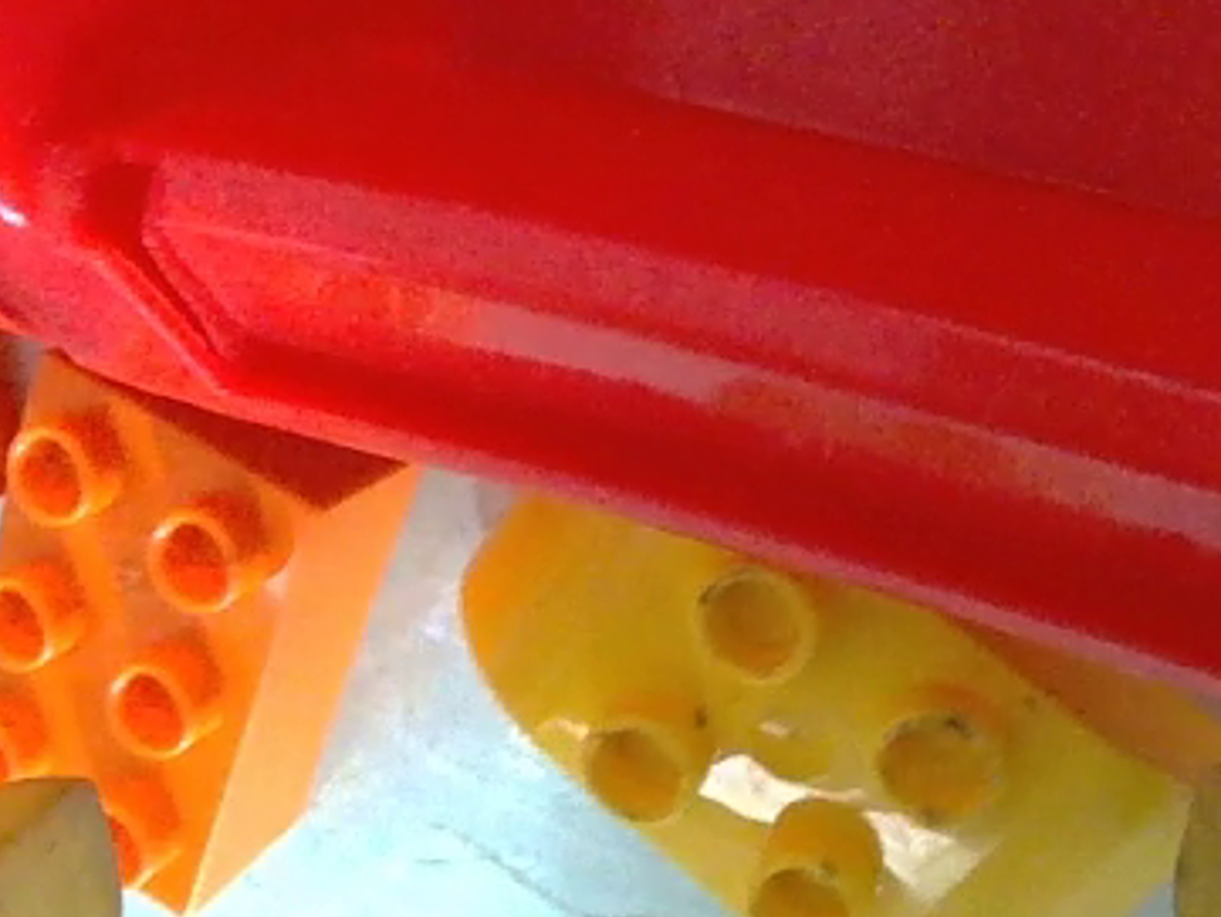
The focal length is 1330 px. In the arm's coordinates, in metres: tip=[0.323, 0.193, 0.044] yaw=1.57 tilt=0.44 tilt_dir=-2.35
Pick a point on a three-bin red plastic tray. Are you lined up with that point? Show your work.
Three-bin red plastic tray: at (674, 309)
Going straight down, the gripper lands at: (687, 777)
Error right in the picture ≈ 0.007 m
Error up in the picture ≈ 0.040 m
Picture right, in the arm's axes = (cos(yaw), sin(yaw)) = (cos(1.57), sin(1.57)) = (0.001, 1.000)
Picture up, in the arm's axes = (-sin(yaw), cos(yaw)) = (-1.000, 0.001)
Move = error right · picture right + error up · picture up = 0.007 · (0.001, 1.000) + 0.040 · (-1.000, 0.001) = (-0.040, 0.007) m
New position = tip + move = (0.323, 0.193) + (-0.040, 0.007) = (0.283, 0.200) m
Distance to move = √((-0.040)² + 0.007²) = 0.041 m
Lined up (within 0.02 m)? 0.041 ≥ 0.02, so no
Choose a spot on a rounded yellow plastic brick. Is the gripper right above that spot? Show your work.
Rounded yellow plastic brick: at (826, 800)
Going straight down, the gripper lands at: (687, 777)
Error right in the picture ≈ 0.010 m
Error up in the picture ≈ 0.000 m
Picture right, in the arm's axes = (cos(yaw), sin(yaw)) = (cos(1.57), sin(1.57)) = (0.001, 1.000)
Picture up, in the arm's axes = (-sin(yaw), cos(yaw)) = (-1.000, 0.001)
Move = error right · picture right + error up · picture up = 0.010 · (0.001, 1.000) + 0.000 · (-1.000, 0.001) = (0.000, 0.010) m
New position = tip + move = (0.323, 0.193) + (0.000, 0.010) = (0.323, 0.203) m
Distance to move = √(0.000² + 0.010²) = 0.010 m
Lined up (within 0.02 m)? 0.010 < 0.02, so yes
